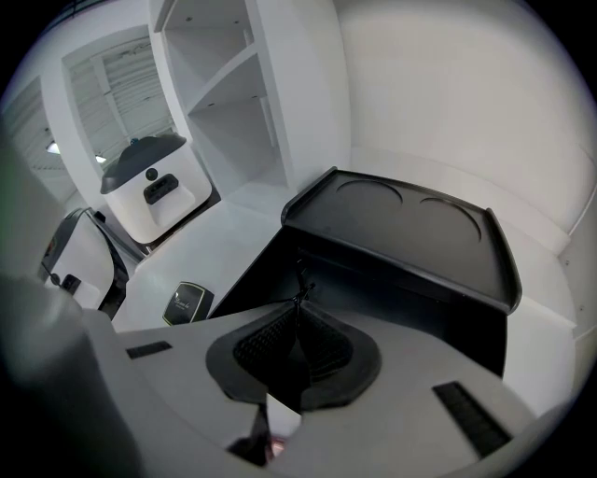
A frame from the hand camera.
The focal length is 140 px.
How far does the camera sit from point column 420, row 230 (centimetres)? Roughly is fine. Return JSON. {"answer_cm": 11}
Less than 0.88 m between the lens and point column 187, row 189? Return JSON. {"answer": true}
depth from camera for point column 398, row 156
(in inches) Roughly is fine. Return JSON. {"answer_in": 10}
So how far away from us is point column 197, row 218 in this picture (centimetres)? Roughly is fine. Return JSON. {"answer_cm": 34}
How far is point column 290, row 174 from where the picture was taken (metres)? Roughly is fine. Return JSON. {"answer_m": 0.17}
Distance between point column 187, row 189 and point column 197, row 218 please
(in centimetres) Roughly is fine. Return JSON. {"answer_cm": 39}
